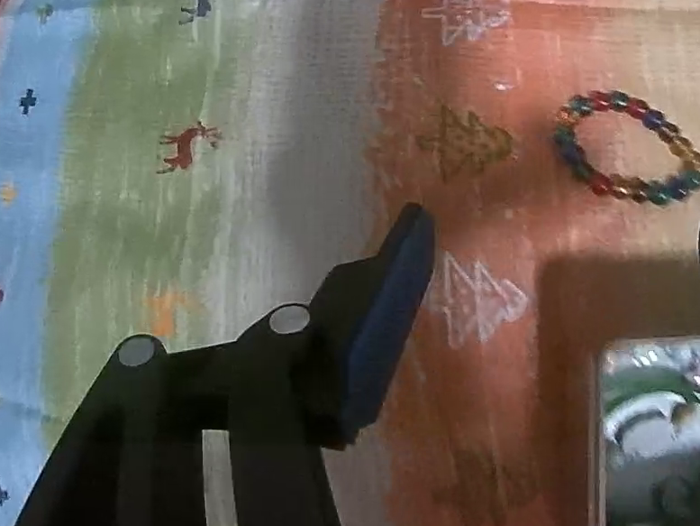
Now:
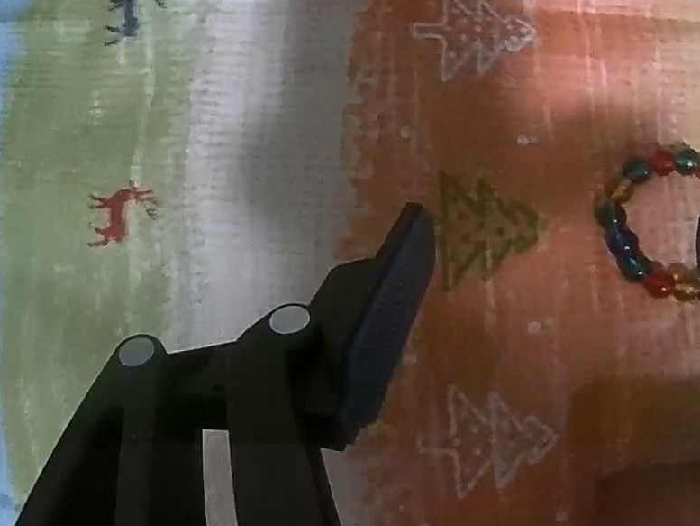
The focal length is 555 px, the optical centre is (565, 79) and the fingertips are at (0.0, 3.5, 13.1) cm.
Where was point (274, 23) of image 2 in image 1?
[319, 8]
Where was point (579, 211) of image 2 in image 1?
[542, 135]
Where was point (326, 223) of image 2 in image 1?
[358, 142]
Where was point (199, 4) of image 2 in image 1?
out of view
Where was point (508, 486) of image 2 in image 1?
[489, 340]
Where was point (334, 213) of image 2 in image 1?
[364, 135]
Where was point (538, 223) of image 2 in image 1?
[511, 141]
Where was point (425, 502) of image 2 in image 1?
[422, 352]
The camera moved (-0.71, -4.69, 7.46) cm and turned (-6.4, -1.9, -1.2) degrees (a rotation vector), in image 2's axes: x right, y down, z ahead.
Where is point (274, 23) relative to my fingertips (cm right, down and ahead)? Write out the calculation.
Same point in image 1: (319, 8)
Lens distortion: large, but it has little effect on this depth
With the camera's turn undone = (319, 8) rotated by (6.4, 1.9, 1.2) degrees = (338, -60)
Disparity in y = -60 - 23 = -83 px
Pixels from centre = -60 - 79 = -139 px
Depth = (focal length · move down - pixels from centre · move ahead) / disparity = (555 · (-4.69) - (-139) · 7.46) / (-83) = (-2602.95 - (-1036.94)) / (-83) = -1566.01 / (-83) = 18.9 cm
Right of the camera ≈ -11.1 cm
Down from the camera ≈ -2.1 cm
Offset = (right, down, depth) - fingertips = (-11.1, -2.1, 18.9) - (0.0, 3.5, 13.1) = (-11.1, -5.6, 5.8) cm
Between the fingers? no
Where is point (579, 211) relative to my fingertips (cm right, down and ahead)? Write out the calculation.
Same point in image 1: (542, 135)
Lens distortion: small
With the camera's turn undone = (542, 135) rotated by (6.4, 1.9, 1.2) degrees = (560, 72)
Disparity in y = 72 - 211 = -139 px
Pixels from centre = 72 - 79 = -7 px
Depth = (focal length · move down - pixels from centre · move ahead) / disparity = (555 · (-4.69) - (-7) · 7.46) / (-139) = (-2602.95 - (-52.22)) / (-139) = -2550.73 / (-139) = 18.4 cm
Right of the camera = (x - centre x) · depth / focal length = (579 - 565) · 18.4 / 555 = 0.5 cm
Down from the camera = (y - centre y) · depth / focal length = (211 - 79) · 18.4 / 555 = 4.4 cm
Offset = (right, down, depth) - fingertips = (0.5, 4.4, 18.4) - (0.0, 3.5, 13.1) = (0.5, 0.9, 5.3) cm
Between the fingers? no
